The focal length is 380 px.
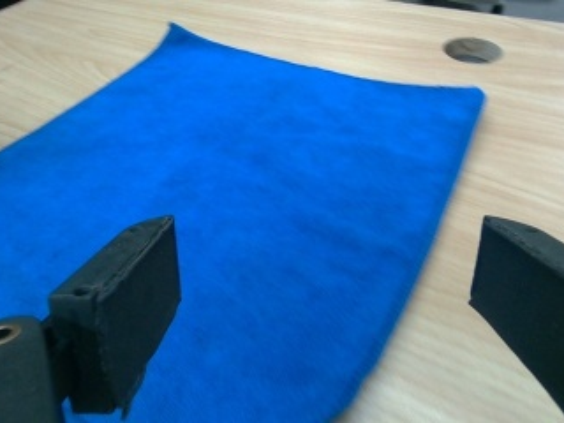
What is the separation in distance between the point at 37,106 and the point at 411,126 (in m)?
0.306

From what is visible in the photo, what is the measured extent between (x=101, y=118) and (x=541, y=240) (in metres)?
0.311

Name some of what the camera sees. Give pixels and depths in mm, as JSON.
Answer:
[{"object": "cloth", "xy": [256, 177], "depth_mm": 246}]

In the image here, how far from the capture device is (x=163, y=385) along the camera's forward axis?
0.545ft

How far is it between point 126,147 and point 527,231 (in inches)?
10.23

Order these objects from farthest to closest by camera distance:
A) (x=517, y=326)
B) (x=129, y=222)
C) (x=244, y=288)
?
(x=129, y=222) → (x=244, y=288) → (x=517, y=326)

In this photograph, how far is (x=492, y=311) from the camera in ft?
0.293

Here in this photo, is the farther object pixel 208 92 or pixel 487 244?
pixel 208 92

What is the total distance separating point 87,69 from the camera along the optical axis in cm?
36.7

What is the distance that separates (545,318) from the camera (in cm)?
7.3

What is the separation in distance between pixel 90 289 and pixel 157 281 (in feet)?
0.066

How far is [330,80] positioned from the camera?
1.037ft

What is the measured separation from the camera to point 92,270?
0.071 metres

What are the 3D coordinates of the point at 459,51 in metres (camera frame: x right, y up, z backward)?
(0.159, 0.143, -0.337)

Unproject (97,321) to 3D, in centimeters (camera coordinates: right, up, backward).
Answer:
(-3.0, -1.8, -6.3)

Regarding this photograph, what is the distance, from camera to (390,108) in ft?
0.928

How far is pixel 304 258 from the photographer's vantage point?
203 millimetres

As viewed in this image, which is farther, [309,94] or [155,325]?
[309,94]
